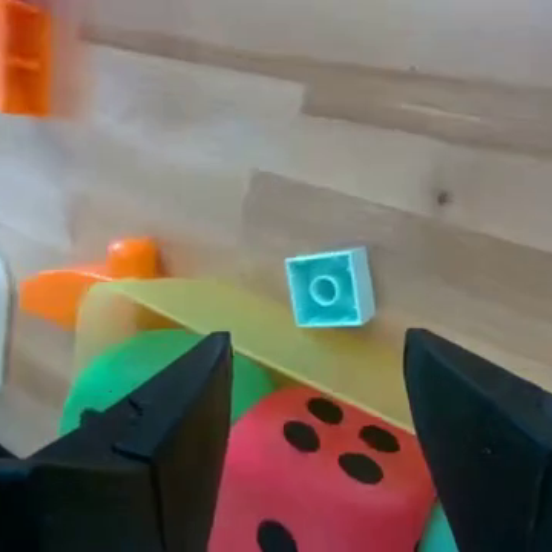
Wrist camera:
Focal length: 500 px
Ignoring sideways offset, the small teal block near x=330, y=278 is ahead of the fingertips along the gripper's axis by 10.7 centimeters.
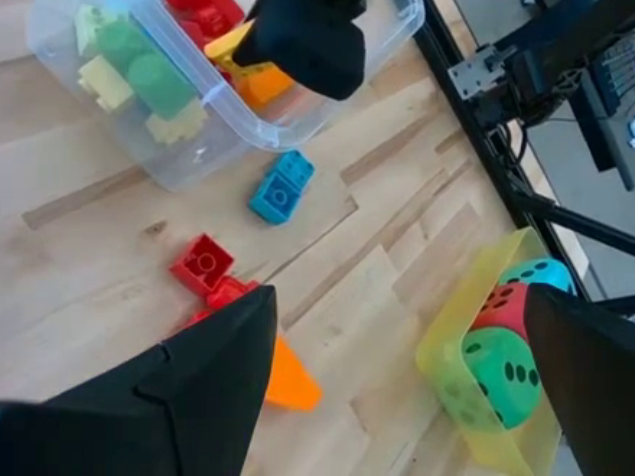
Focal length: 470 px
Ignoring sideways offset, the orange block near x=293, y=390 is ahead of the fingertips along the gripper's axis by 18.8 centimeters.
